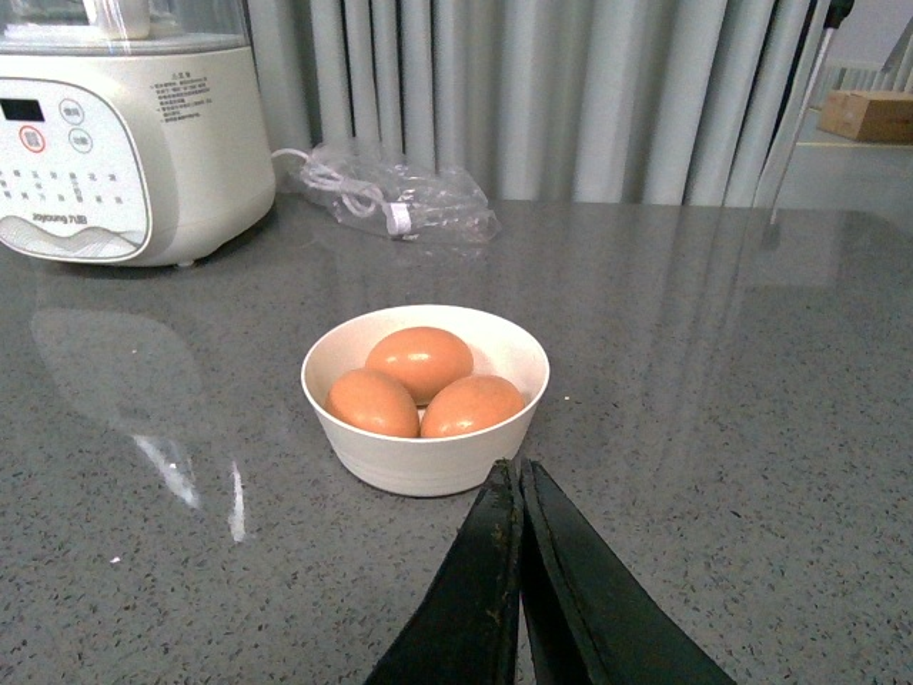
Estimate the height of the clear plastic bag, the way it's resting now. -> 6.1 centimetres
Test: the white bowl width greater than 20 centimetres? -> no
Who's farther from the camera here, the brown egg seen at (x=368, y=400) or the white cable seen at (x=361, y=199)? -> the white cable
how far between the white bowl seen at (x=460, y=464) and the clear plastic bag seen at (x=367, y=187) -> 41.5 centimetres
